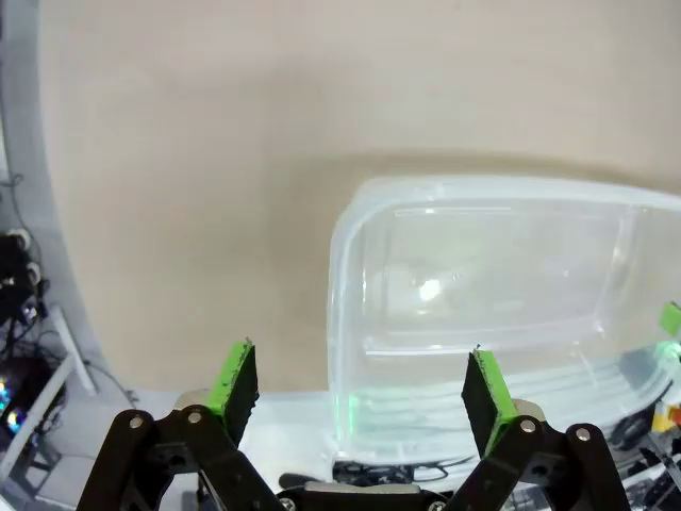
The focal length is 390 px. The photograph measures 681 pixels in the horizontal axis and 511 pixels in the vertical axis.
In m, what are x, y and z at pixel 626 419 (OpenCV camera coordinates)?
(0.667, 0.371, 0.670)

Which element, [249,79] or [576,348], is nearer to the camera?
[249,79]

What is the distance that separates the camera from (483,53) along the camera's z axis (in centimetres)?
23.9

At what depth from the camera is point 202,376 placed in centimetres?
34.9

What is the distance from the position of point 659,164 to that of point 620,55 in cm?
11.6

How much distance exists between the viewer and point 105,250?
0.289 m

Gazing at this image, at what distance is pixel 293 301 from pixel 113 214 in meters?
0.168

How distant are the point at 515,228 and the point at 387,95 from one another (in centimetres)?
15.0

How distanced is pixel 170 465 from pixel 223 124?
0.748ft

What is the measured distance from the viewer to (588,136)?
265 mm

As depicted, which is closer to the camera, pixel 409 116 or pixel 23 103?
pixel 409 116

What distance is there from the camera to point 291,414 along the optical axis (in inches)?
17.85

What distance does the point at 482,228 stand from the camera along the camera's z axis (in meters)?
0.297

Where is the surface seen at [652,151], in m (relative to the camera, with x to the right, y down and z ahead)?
(0.297, -0.104, 0.270)

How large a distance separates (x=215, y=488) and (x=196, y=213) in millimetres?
240

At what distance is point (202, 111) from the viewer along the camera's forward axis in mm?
249

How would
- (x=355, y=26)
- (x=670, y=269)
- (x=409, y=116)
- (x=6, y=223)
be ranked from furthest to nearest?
1. (x=6, y=223)
2. (x=670, y=269)
3. (x=409, y=116)
4. (x=355, y=26)

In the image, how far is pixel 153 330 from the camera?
0.325m

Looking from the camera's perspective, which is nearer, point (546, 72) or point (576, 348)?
point (546, 72)

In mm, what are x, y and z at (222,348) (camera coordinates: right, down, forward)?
(-107, 80, 335)

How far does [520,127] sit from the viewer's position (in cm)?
26.2

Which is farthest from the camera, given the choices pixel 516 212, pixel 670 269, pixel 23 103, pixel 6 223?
pixel 6 223

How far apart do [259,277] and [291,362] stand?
0.091 m
